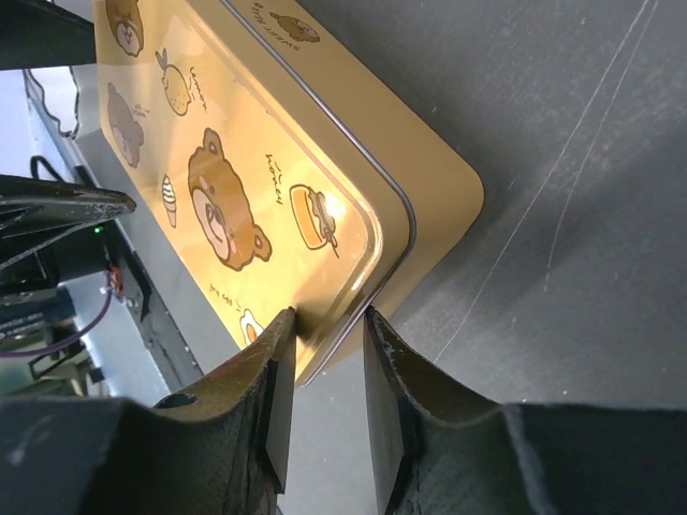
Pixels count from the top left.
> How far away from the viewer does the spot at pixel (316, 93) sit (cm)? Leave out the unit.
12.7
> Verify: the spot at pixel (370, 496) has smaller depth from the camera than the spot at pixel (631, 229). Yes or no?
No.
> camera to the spot at pixel (232, 68) longer than camera to the spot at pixel (667, 178)? Yes or no?
Yes.
> How far away does the spot at pixel (604, 241) sit from the point where this was shot (cm)? Leave out the unit.
11.6
> What's the depth to the spot at pixel (354, 48) (cm)? Leave out the unit.
15.9
